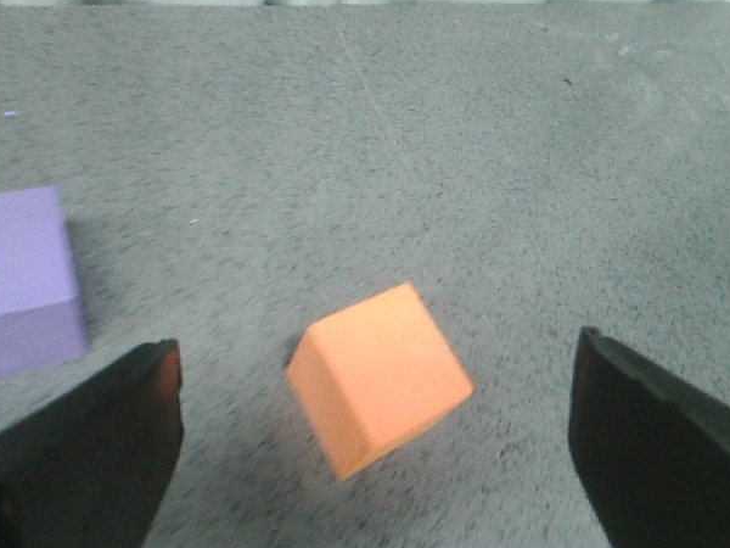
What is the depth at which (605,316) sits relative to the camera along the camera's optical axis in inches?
15.89

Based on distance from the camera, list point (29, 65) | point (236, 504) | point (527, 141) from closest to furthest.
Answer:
point (236, 504)
point (29, 65)
point (527, 141)

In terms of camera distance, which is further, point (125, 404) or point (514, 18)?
point (514, 18)

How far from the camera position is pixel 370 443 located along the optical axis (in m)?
0.25

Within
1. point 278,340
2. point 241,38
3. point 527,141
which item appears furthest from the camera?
point 527,141

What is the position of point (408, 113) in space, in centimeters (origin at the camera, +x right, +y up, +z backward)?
(3.3, 12.4, -45.5)

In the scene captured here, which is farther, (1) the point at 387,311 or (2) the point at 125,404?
(1) the point at 387,311

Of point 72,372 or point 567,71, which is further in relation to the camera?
point 567,71

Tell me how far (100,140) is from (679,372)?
1.303ft

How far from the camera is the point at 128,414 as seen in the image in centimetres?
8.8

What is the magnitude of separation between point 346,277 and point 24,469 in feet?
0.98

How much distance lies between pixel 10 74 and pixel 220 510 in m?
0.29

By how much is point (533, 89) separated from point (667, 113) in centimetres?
14.1

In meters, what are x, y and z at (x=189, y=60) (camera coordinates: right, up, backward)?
(-0.125, 0.151, -0.420)

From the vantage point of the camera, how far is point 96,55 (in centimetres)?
39.9

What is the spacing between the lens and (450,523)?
12.04 inches

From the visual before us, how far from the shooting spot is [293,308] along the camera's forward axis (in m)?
0.34

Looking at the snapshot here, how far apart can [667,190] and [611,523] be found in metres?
0.47

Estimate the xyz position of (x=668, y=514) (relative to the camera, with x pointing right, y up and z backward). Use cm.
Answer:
(4.0, -3.2, -8.0)

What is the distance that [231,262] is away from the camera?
0.35 meters

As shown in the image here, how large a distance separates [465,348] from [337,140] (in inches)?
6.75

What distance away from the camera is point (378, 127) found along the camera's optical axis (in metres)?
0.44

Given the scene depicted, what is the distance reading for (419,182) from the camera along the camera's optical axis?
422 mm
